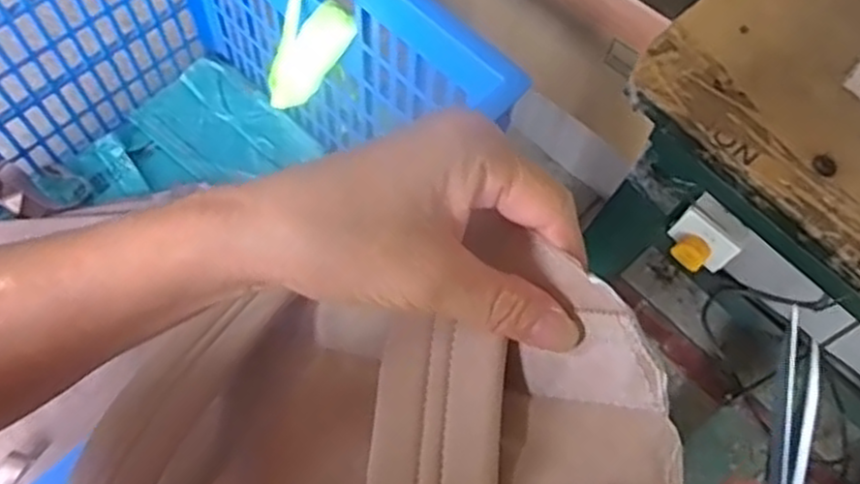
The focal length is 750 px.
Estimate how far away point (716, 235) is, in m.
0.986
